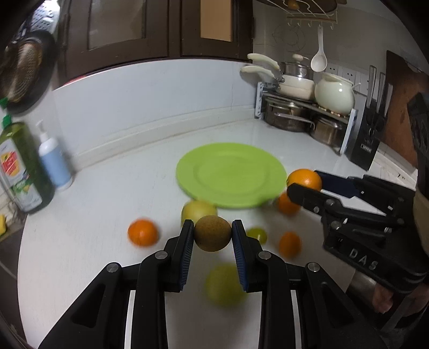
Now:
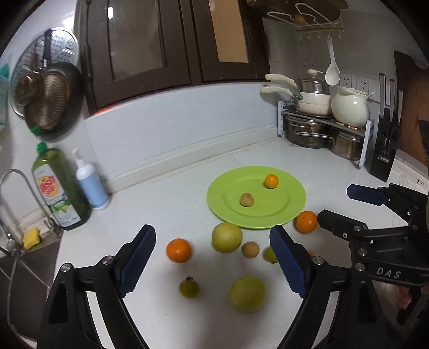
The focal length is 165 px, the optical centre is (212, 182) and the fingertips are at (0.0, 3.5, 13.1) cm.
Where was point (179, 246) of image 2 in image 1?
[143, 226]
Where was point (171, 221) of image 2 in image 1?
[137, 199]
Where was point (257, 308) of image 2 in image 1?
[242, 303]
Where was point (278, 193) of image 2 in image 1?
[256, 172]
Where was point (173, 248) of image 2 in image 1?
[136, 229]
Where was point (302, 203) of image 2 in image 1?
[281, 184]
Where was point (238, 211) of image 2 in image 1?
[212, 189]
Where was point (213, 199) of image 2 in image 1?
[183, 175]
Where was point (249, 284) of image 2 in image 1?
[227, 273]
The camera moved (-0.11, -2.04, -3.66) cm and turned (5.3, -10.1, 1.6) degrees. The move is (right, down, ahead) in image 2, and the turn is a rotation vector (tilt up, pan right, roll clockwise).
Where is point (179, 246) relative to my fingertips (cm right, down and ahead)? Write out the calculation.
Same point in image 1: (143, 226)
Lens distortion: small
Corrected for the turn = (143, 226) rotated by (-5.3, 10.1, -1.6) degrees = (175, 241)
Disparity in y = 241 - 246 = -5 px, too small to triangulate
Depth ≈ 23.6 cm
Right of the camera ≈ -5.1 cm
Down from the camera ≈ 9.8 cm
Offset = (right, down, depth) - fingertips = (-5.1, 9.8, 23.6) - (0.0, 3.5, 13.1) = (-5.1, 6.3, 10.5) cm
Would the fingertips close on that exact spot? no
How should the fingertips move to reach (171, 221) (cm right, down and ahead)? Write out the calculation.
Same point in image 1: (137, 199)
Lens distortion: small
Corrected for the turn = (137, 199) rotated by (-5.3, 10.1, -1.6) degrees = (170, 215)
Disparity in y = 215 - 221 = -6 px, too small to triangulate
Depth ≈ 33.5 cm
Right of the camera ≈ -8.8 cm
Down from the camera ≈ 8.2 cm
Offset = (right, down, depth) - fingertips = (-8.8, 8.2, 33.5) - (0.0, 3.5, 13.1) = (-8.8, 4.7, 20.4) cm
Would the fingertips close on that exact spot? no
